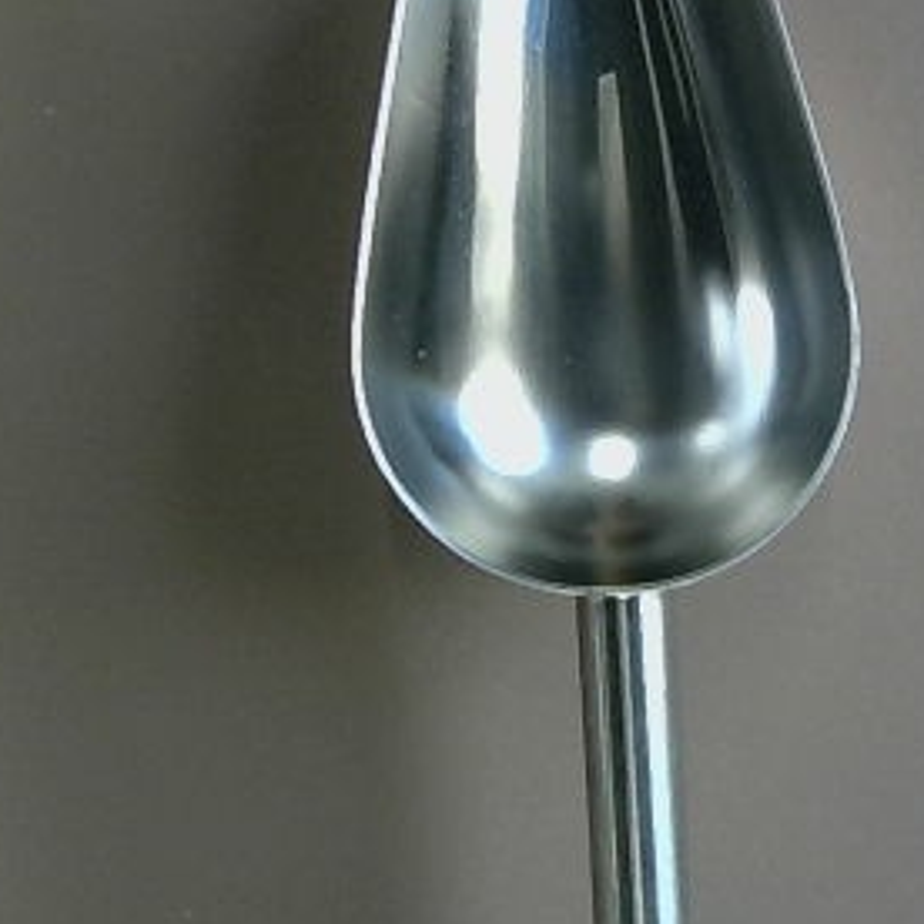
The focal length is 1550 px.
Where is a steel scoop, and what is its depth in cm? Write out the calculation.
Position in the image: (590, 1)
Edges: (393, 487), (815, 487)
Apparent size = 815 − 393 = 422 px
Real size ≈ 7.8 cm
Distance = focal length × real size ÷ apparent size = 1550 × 7.8 ÷ 422 = 28.6 cm
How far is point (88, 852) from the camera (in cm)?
34.1
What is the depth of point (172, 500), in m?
0.335
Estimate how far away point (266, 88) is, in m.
0.329
